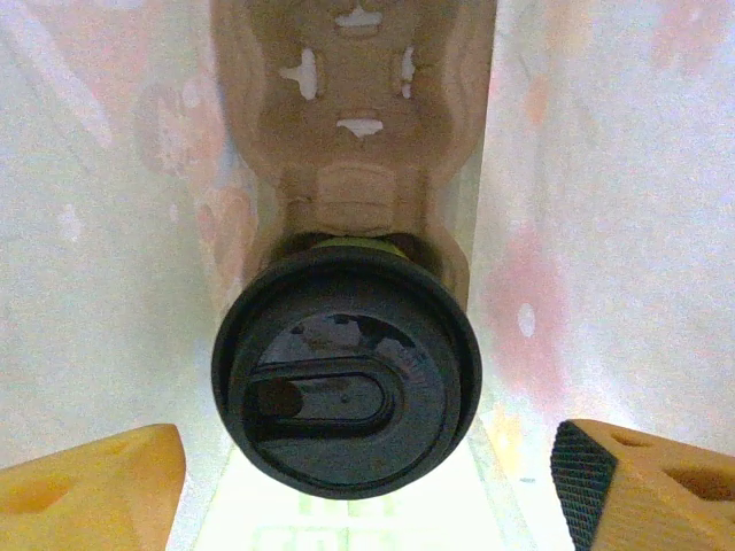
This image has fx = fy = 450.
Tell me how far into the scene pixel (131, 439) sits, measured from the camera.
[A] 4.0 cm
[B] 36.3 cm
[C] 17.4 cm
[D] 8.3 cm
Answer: [D] 8.3 cm
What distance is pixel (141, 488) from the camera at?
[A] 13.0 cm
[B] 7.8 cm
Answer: [B] 7.8 cm
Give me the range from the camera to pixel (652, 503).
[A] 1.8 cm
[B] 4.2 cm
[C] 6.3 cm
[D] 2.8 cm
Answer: [C] 6.3 cm
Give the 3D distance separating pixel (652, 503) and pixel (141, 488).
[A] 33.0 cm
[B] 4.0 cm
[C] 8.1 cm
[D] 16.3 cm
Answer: [C] 8.1 cm
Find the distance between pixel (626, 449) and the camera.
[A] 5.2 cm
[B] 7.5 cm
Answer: [B] 7.5 cm
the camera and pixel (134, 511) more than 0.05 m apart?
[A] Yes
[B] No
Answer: [A] Yes
